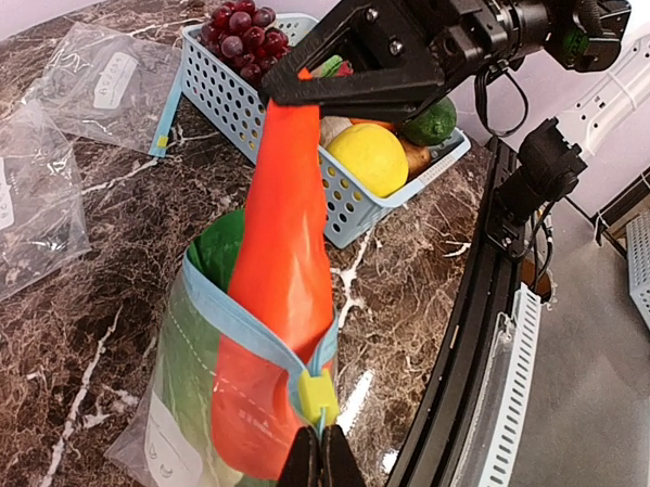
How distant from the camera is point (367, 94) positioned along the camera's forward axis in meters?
0.155

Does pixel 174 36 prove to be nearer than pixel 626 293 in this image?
Yes

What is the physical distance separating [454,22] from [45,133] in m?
0.347

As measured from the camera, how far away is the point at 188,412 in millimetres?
130

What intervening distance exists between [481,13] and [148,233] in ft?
0.924

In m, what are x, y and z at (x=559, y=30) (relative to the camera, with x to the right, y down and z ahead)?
(0.162, -0.145, 0.191)

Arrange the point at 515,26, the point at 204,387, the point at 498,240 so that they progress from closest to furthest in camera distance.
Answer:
1. the point at 204,387
2. the point at 515,26
3. the point at 498,240

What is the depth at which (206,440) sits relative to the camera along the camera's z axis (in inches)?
4.92

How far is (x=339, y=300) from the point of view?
322 millimetres

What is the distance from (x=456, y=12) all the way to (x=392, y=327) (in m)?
0.260

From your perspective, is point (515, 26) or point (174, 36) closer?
point (515, 26)

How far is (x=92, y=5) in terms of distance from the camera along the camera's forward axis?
452 mm

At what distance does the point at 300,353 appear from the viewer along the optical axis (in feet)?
0.378

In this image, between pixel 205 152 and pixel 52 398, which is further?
pixel 205 152

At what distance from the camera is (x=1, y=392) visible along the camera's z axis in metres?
0.173

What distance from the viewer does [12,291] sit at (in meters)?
0.208

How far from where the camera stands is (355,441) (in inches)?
10.04

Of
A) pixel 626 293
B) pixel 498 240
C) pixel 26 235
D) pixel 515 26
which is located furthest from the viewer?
pixel 626 293

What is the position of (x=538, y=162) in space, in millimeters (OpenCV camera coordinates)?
(269, -101, 407)

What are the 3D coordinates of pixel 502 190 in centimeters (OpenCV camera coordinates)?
(25.4, -7.5, 48.8)

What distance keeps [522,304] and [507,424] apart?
0.157 m

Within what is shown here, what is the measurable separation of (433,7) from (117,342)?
28.2 centimetres

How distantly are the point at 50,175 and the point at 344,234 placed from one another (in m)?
0.277
